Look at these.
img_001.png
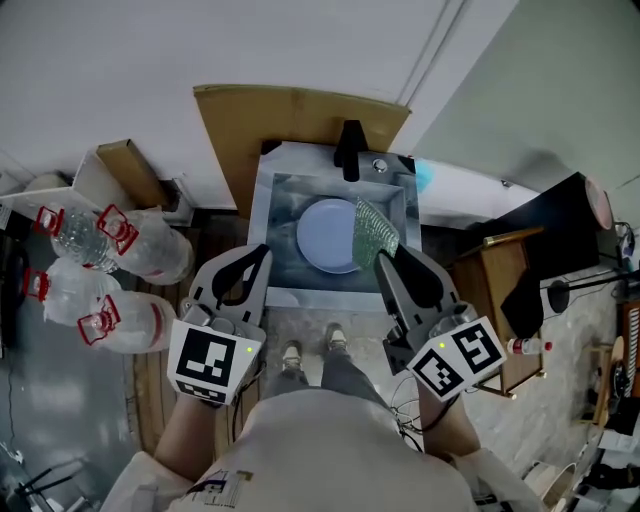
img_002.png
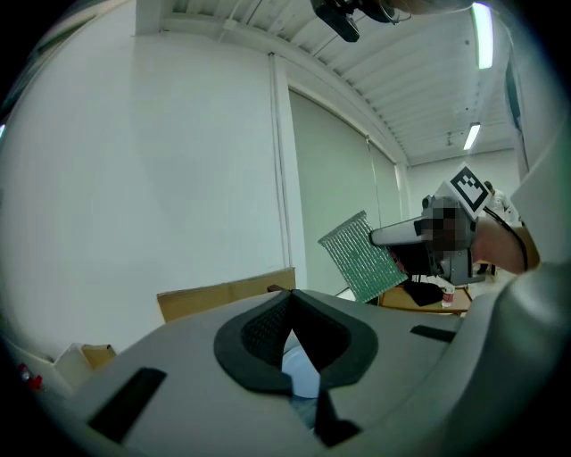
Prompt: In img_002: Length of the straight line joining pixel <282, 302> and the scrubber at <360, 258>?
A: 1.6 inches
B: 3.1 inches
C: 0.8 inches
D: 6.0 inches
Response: D

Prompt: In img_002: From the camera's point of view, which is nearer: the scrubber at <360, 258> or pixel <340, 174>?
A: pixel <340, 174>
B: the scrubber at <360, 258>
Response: B

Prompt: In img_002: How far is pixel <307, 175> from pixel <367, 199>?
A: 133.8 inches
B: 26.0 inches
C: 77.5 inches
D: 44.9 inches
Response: D

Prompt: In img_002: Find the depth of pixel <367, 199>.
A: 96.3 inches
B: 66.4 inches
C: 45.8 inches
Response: B

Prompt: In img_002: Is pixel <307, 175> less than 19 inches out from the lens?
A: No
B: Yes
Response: A

